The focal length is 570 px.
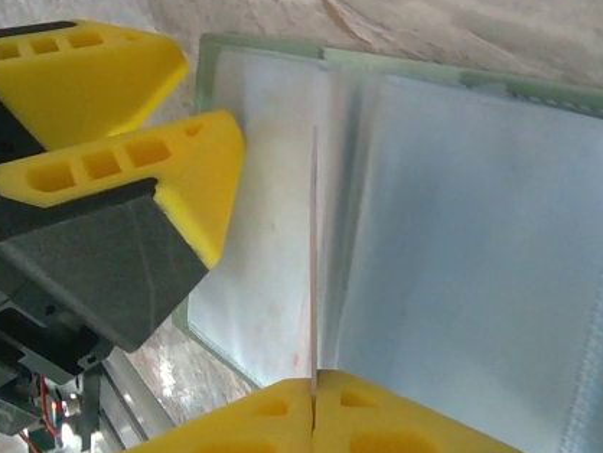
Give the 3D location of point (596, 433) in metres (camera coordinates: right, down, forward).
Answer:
(0.051, 0.036, 0.099)

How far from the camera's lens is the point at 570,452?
103mm

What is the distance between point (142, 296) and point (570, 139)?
10.9 cm

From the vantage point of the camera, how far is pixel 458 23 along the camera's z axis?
10.9cm

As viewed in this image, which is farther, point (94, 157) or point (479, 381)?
point (94, 157)

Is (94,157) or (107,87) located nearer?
(94,157)

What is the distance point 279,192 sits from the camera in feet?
0.536

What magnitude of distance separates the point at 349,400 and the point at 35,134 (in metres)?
0.148

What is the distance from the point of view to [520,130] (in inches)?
4.04

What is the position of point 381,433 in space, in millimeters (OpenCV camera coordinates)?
(10, 26, 73)

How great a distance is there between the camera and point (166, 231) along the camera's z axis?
14.0cm

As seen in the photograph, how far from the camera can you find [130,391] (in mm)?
293

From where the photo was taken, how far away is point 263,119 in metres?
0.165

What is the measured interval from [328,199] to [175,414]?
15.3 centimetres

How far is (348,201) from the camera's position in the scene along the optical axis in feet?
0.454

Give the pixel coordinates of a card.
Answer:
[313,260]

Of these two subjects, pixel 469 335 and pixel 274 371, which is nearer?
pixel 469 335

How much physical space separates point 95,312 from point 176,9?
0.370ft
